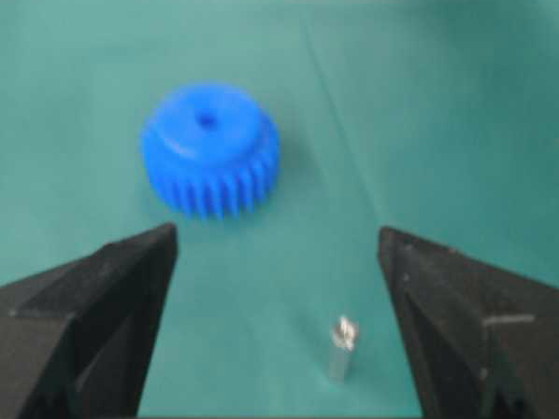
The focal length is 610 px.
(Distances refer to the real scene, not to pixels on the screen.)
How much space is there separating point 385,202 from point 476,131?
8.9 centimetres

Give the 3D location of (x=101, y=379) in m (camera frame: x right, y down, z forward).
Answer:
(-0.035, 0.034, 0.120)

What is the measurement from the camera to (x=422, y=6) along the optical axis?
1.589ft

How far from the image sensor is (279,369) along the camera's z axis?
294mm

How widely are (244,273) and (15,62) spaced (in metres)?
0.248

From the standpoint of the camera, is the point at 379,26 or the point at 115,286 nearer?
the point at 115,286

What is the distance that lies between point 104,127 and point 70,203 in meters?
0.065

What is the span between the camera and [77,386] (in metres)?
0.096

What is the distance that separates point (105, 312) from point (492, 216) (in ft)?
0.958

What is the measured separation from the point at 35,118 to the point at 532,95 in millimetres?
336

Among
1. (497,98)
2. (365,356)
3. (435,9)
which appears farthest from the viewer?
(435,9)

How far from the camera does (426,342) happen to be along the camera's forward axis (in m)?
0.127

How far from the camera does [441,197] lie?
361mm

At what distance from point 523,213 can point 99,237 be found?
0.244 metres

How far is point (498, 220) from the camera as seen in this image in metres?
0.350

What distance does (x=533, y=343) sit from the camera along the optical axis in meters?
0.088

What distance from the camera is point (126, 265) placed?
0.118 metres

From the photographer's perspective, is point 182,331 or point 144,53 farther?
point 144,53

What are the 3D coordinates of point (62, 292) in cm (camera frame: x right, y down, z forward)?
(-3.7, 1.4, 10.4)

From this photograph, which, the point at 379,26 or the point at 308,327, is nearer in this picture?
the point at 308,327

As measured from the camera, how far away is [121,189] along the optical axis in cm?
36.5

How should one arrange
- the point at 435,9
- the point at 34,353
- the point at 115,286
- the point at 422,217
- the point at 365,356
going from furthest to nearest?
the point at 435,9, the point at 422,217, the point at 365,356, the point at 115,286, the point at 34,353

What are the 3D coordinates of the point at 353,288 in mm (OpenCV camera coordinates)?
(39, 42, 321)
